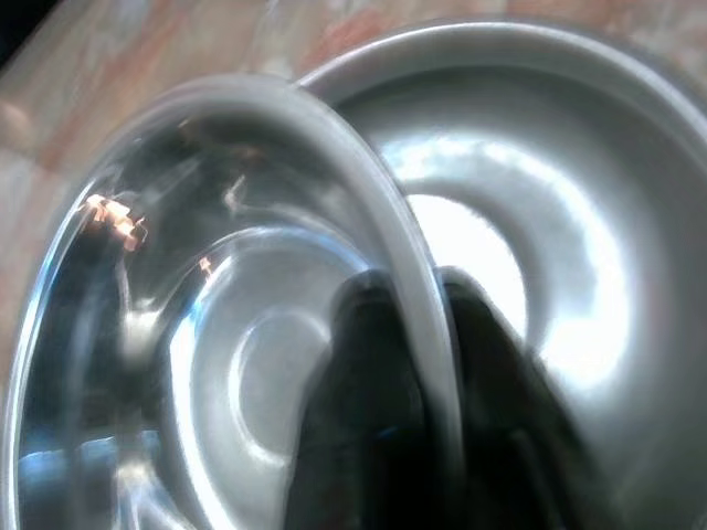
What's the range from the camera to pixel (379, 124)? Round it.
Answer: It's roughly 16 centimeters from the lens.
Range to pixel (93, 343)? Round it.
Answer: The depth is 14 centimeters.
Depth estimate for pixel (457, 464), please. Round it.
Answer: Pixel (457, 464) sits about 6 centimeters away.
Find the distance between pixel (102, 424) and pixel (457, 464). Round it.
Answer: 12 centimeters or so.
